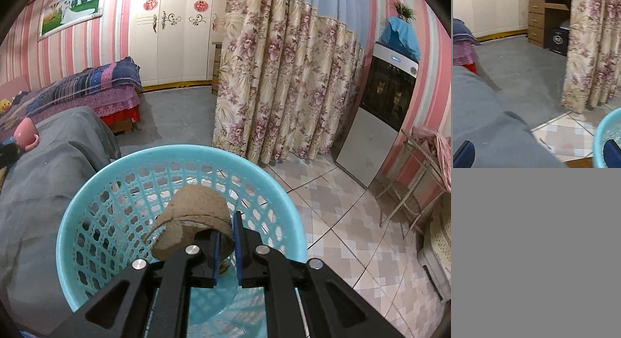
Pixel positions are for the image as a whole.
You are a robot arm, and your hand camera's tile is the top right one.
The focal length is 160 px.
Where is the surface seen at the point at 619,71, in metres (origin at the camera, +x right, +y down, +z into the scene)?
(0.539, -0.089, 0.965)

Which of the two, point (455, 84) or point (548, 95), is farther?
point (548, 95)

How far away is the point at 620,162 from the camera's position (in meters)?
0.079

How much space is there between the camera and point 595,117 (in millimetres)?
997

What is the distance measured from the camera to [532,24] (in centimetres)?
219.6

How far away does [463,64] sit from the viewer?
1.106 metres

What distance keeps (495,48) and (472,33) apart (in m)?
0.578

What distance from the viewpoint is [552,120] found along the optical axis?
3.207 feet

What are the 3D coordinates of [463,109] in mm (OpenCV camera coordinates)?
(-138, 46, 278)

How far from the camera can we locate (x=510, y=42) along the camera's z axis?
238.4 centimetres

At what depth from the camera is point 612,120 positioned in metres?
0.265

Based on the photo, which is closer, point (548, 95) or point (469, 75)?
point (469, 75)

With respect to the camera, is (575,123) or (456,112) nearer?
(456,112)

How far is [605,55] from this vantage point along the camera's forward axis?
828 millimetres

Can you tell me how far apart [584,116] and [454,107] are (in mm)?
872

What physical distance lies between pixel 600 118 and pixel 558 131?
30.6 cm

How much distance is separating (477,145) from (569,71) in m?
0.704

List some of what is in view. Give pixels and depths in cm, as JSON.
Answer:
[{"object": "grey-covered table", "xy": [491, 167], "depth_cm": 18.6}, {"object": "floral curtain", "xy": [611, 40], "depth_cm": 81.8}]
